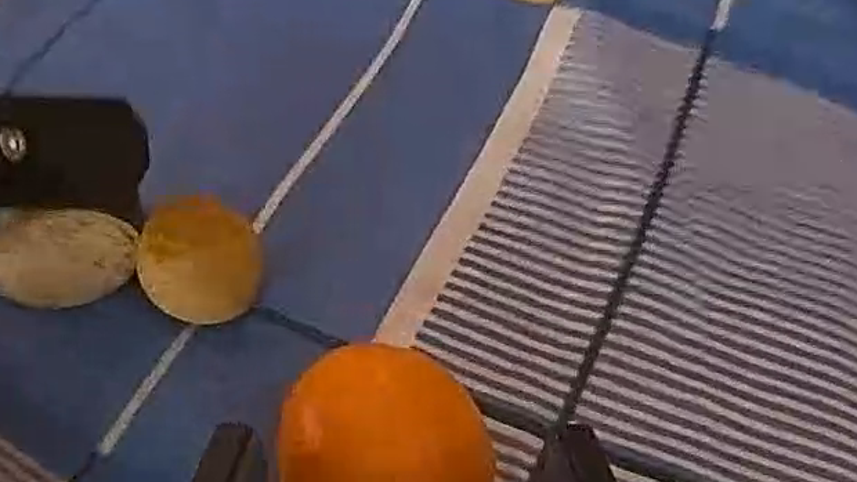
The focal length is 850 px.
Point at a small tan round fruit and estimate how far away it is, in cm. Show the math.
Position in the image: (201, 261)
Endpoints: (199, 196), (199, 323)
Size in the image = 323 - 196 = 127 px
True size: about 2.5 cm
Depth = focal length * true size / size in the image = 850 * 2.5 / 127 = 16.7 cm
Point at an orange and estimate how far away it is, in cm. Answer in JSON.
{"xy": [386, 455], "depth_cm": 12.3}
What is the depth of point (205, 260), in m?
0.160
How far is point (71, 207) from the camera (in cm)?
15.7
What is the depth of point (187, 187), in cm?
19.5
